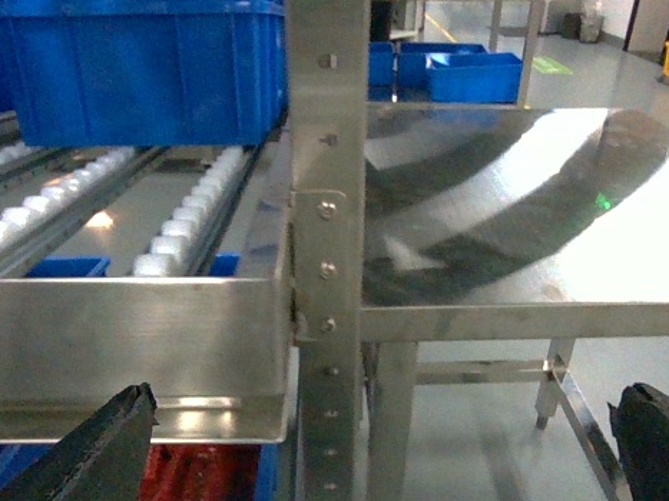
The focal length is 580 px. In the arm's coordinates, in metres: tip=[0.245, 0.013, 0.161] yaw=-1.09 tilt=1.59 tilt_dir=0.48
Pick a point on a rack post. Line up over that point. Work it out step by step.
Rack post: at (331, 275)
Where the gripper would land: below the image
Offset right in the image: about -0.010 m
Offset up in the image: about 0.287 m
Image right, in the arm's axes = (cos(yaw), sin(yaw)) = (cos(-1.09), sin(-1.09)) = (0.462, -0.887)
Image up, in the arm's axes = (-sin(yaw), cos(yaw)) = (0.887, 0.462)
Move = offset right * image right + offset up * image up = -0.010 * (0.462, -0.887) + 0.287 * (0.887, 0.462) = (0.250, 0.141) m
Target = tip + move = (0.245, 0.013) + (0.250, 0.141) = (0.495, 0.154) m
Distance to move = sqrt(0.250^2 + 0.141^2) = 0.287 m
Lined up before the move (within 0.02 m)? 0.287 >= 0.02, so no
